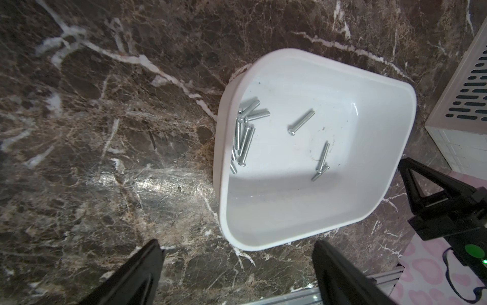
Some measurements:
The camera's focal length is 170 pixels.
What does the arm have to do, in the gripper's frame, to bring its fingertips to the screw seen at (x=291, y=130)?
Right 68 millimetres, up 13 millimetres, forward 142 millimetres

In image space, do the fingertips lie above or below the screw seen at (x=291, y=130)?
Below

